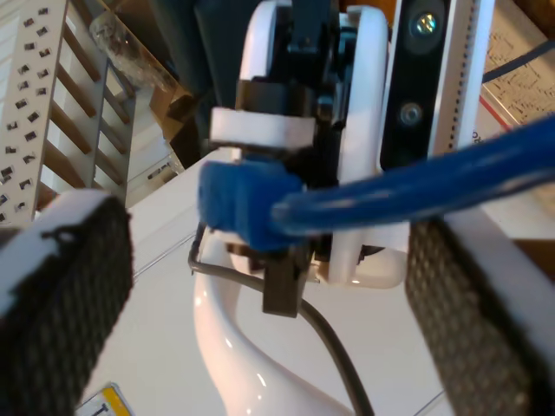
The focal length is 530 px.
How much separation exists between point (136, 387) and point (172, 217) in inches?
18.78

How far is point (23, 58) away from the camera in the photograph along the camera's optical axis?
279.5 centimetres

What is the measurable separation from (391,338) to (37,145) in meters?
2.077

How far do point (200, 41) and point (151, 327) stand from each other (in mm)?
1050

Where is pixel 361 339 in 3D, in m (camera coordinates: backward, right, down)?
(-1.453, 0.212, 0.366)

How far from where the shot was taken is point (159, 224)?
60.97 inches

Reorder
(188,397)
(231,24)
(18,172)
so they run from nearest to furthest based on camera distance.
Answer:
(188,397) < (231,24) < (18,172)

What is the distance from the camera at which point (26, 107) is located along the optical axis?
8.942 ft

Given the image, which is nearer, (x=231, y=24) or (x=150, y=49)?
(x=231, y=24)

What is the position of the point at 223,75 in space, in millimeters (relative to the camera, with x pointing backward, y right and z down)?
(-2139, -245, -527)

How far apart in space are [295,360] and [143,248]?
0.535 m

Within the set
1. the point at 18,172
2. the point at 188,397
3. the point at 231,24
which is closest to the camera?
the point at 188,397

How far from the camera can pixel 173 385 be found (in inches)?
53.90

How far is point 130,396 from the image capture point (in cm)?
136.0

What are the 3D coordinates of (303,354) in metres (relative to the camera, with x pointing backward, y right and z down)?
(-1.403, 0.053, 0.395)

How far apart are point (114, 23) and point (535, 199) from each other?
267.9cm

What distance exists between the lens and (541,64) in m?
1.233

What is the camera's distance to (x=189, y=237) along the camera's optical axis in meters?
1.530

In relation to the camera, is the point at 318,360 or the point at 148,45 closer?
the point at 318,360

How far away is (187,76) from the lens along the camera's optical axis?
2138mm

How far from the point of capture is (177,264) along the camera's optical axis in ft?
4.895

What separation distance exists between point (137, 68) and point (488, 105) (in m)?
2.603
